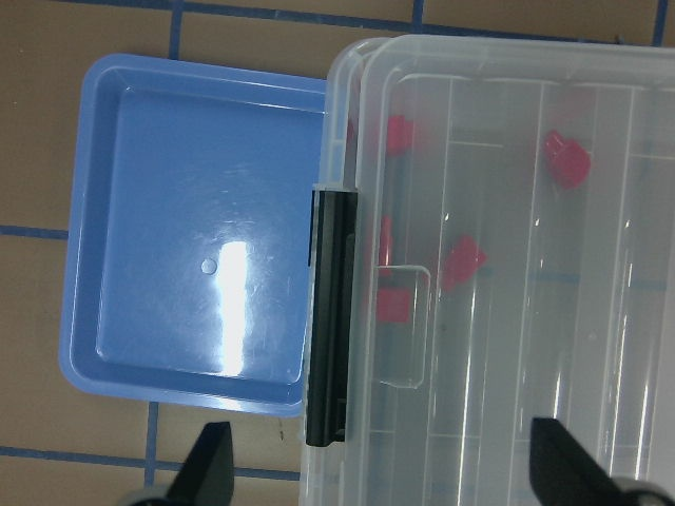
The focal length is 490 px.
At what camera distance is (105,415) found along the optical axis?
20.18 inches

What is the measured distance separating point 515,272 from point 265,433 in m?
0.334

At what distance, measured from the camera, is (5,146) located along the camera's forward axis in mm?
487

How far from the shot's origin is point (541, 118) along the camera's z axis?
0.279 meters

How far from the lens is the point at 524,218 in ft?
0.934

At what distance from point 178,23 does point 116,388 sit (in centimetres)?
35.7

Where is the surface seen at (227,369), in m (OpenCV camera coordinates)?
(-0.122, 0.120, 0.505)

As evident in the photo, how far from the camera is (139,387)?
47.9 cm

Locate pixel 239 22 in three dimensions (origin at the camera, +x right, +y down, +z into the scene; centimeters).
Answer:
(-10.2, -22.0, 47.2)

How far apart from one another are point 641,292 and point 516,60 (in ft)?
0.496

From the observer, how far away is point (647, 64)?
275mm

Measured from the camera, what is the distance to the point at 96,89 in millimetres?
455

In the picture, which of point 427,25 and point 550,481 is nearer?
point 550,481

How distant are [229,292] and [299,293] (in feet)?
0.231

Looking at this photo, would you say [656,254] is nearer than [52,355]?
Yes

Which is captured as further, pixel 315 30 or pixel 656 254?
pixel 315 30

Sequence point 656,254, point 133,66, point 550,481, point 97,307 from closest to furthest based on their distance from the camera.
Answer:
point 550,481
point 656,254
point 133,66
point 97,307

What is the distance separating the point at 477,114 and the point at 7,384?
532mm

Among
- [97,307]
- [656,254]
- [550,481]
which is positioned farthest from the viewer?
[97,307]

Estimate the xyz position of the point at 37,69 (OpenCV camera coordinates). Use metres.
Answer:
(-0.300, -0.178, 0.478)

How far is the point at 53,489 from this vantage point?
519mm

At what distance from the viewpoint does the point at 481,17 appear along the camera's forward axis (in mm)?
473

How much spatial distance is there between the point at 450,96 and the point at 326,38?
9.56 inches
